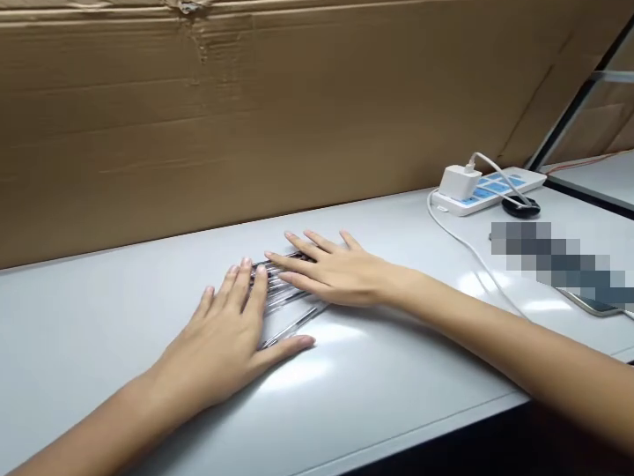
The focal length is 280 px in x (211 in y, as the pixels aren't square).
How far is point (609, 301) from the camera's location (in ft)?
1.06

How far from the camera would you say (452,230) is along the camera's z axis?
1.448 ft

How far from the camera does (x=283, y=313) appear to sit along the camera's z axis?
32.3cm

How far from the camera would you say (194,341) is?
253mm

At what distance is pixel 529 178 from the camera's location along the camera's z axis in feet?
1.68

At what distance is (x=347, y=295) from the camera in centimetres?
29.6

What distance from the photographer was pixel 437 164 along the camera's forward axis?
1.615 feet
